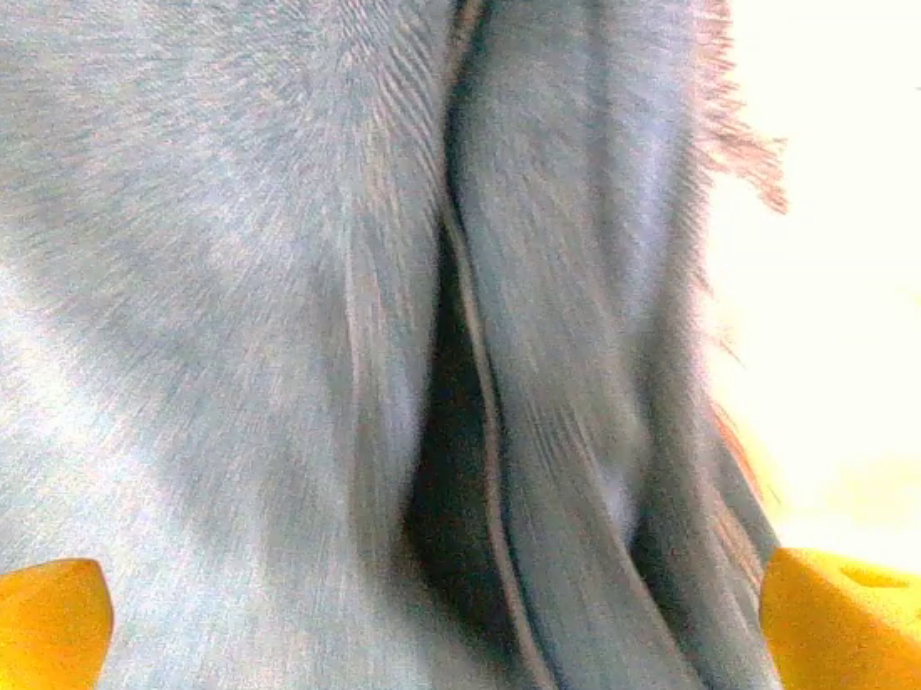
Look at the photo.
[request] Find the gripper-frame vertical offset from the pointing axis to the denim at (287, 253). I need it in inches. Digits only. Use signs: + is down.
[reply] -1.0
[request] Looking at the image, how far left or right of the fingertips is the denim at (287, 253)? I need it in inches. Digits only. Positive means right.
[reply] -1.3
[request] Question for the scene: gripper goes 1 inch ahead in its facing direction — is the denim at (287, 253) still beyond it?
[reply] yes
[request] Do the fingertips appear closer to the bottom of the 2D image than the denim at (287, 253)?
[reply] yes
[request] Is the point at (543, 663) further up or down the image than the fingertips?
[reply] down
